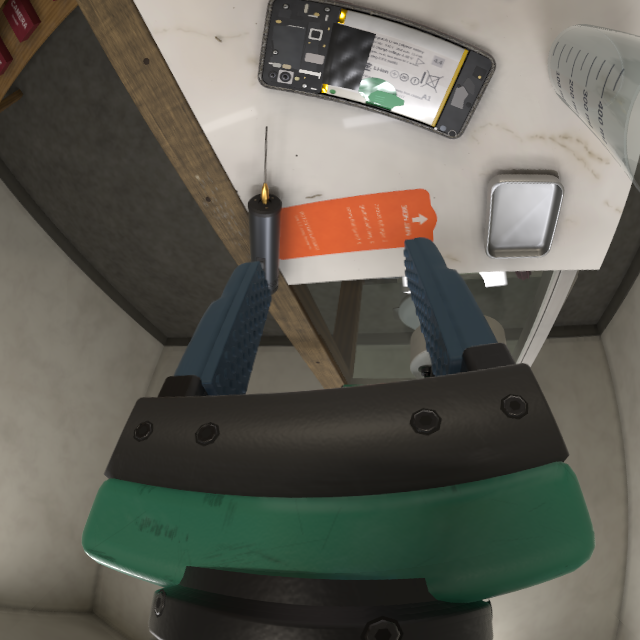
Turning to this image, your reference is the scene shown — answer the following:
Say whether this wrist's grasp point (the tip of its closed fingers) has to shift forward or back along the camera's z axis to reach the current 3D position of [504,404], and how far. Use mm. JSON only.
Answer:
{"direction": "back", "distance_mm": 77}

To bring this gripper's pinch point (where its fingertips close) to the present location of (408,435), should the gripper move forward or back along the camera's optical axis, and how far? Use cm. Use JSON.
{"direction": "back", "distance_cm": 7.7}

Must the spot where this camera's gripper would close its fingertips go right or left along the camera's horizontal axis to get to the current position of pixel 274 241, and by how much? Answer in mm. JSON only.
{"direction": "left", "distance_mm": 49}

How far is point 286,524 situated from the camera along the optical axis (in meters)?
0.035

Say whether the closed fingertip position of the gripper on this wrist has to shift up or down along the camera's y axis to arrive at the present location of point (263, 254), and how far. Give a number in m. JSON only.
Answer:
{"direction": "up", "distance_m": 0.045}

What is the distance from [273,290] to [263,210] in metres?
0.116

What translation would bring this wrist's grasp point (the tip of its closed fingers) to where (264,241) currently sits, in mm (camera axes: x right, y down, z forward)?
(-57, -54, 173)

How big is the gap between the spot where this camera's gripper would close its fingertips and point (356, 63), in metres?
0.160

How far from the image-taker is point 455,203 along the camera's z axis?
0.255m

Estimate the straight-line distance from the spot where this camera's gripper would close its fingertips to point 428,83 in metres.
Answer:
0.165

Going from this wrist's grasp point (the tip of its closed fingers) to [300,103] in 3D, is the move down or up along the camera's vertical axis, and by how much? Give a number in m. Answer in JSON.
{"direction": "up", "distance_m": 0.143}

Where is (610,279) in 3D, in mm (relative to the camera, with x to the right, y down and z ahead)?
(1507, -210, 1187)

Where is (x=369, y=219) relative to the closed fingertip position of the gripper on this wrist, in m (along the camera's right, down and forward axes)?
(0.041, -0.075, 0.169)

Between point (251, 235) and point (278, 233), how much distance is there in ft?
0.084

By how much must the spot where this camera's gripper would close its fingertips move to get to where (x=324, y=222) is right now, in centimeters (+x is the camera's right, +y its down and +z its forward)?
(-0.1, -7.5, 18.1)

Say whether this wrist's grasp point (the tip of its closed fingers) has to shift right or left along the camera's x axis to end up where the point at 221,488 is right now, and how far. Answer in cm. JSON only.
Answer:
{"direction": "left", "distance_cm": 2.0}

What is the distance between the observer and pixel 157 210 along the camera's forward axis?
135.4 centimetres

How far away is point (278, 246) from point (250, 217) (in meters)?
0.047

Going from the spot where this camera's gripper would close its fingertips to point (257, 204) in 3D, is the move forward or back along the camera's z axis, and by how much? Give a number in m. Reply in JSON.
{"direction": "forward", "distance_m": 0.148}

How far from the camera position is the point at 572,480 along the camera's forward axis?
0.098ft
